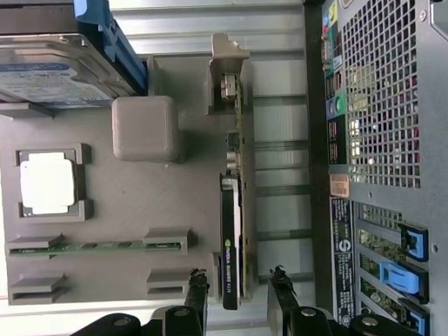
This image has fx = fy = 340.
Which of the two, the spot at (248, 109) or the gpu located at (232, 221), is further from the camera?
The spot at (248, 109).
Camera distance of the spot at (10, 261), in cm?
29.0 cm.
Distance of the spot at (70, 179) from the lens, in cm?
27.7 cm.
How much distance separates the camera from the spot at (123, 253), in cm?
29.4 cm.
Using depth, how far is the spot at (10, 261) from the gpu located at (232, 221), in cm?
20.7 cm.
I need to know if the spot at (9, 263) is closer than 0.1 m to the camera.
No.
